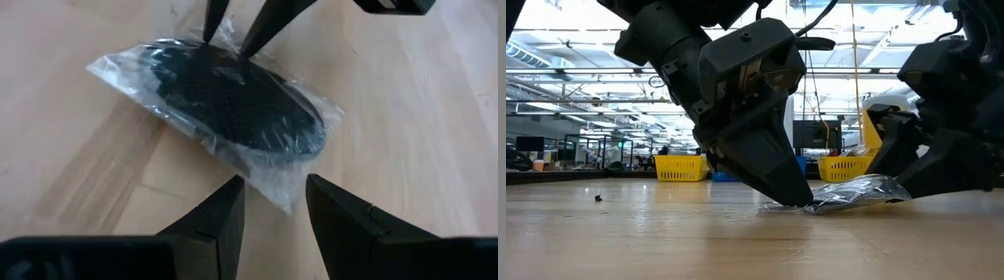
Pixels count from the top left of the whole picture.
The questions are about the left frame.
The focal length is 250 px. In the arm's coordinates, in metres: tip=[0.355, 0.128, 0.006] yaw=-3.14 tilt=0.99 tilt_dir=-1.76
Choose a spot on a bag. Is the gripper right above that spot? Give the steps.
Bag: pixel (284, 194)
Going straight down, the gripper lands at: (267, 194)
Gap right in the picture ≈ 0.008 m
Gap up in the picture ≈ 0.001 m
Picture right, in the arm's axes = (cos(yaw), sin(yaw)) = (cos(-3.14), sin(-3.14)) = (-1.000, -0.002)
Picture up, in the arm's axes = (-sin(yaw), cos(yaw)) = (0.002, -1.000)
Move = gap right · picture right + gap up · picture up = 0.008 · (-1.000, -0.002) + 0.001 · (0.002, -1.000) = (-0.008, -0.001) m
New position = tip + move = (0.355, 0.128) + (-0.008, -0.001) = (0.347, 0.127) m
Distance to move = √((-0.008)² + (-0.001)²) = 0.008 m
Lined up (within 0.02 m)? 0.008 < 0.02, so yes
